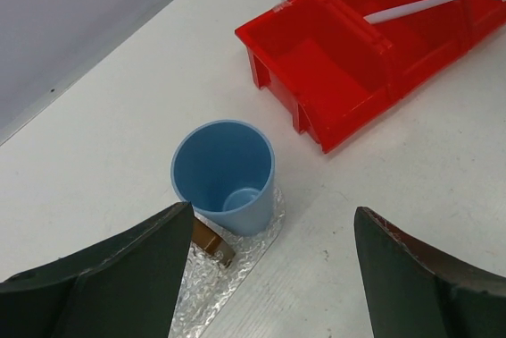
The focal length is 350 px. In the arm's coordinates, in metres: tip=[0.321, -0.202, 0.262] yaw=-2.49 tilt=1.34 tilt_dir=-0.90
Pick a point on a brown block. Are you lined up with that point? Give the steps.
Brown block: pixel (210, 242)
Going straight down, the gripper lands at: (296, 290)
Error right in the picture ≈ -0.074 m
Error up in the picture ≈ 0.030 m
Picture right, in the arm's axes = (cos(yaw), sin(yaw)) = (cos(-2.49), sin(-2.49)) = (-0.795, -0.606)
Picture up, in the arm's axes = (-sin(yaw), cos(yaw)) = (0.606, -0.795)
Move = error right · picture right + error up · picture up = -0.074 · (-0.795, -0.606) + 0.030 · (0.606, -0.795) = (0.077, 0.021) m
Goal = tip + move = (0.321, -0.202) + (0.077, 0.021) = (0.398, -0.181) m
Distance to move = √(0.077² + 0.021²) = 0.080 m
Lined up (within 0.02 m)? 0.080 ≥ 0.02, so no
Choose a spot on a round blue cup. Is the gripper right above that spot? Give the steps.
Round blue cup: pixel (225, 173)
Going straight down, the gripper lands at: (296, 290)
Error right in the picture ≈ -0.073 m
Error up in the picture ≈ 0.111 m
Picture right, in the arm's axes = (cos(yaw), sin(yaw)) = (cos(-2.49), sin(-2.49)) = (-0.795, -0.606)
Picture up, in the arm's axes = (-sin(yaw), cos(yaw)) = (0.606, -0.795)
Move = error right · picture right + error up · picture up = -0.073 · (-0.795, -0.606) + 0.111 · (0.606, -0.795) = (0.125, -0.044) m
Goal = tip + move = (0.321, -0.202) + (0.125, -0.044) = (0.446, -0.246) m
Distance to move = √(0.125² + (-0.044)²) = 0.133 m
Lined up (within 0.02 m)? 0.133 ≥ 0.02, so no
